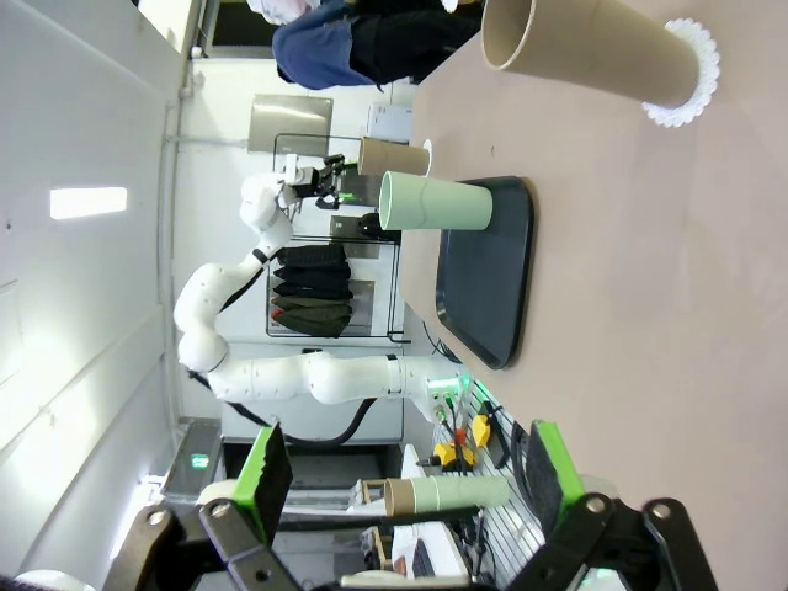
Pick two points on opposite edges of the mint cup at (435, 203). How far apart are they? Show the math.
Real size ≈ 7.1 cm
Edges: (435, 179), (435, 228)
Apparent size = 228 - 179 = 49 px
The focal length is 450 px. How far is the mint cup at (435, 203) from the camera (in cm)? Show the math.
Distance = focal length · real size / apparent size = 450 · 7.1 / 49 = 65.2 cm
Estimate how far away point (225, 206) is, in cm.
377.9
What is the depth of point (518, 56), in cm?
23.9
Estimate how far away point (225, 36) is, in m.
3.285
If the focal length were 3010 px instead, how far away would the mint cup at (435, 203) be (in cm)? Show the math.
Distance = focal length · real size / apparent size = 3010 · 7.1 / 49 = 436.1 cm
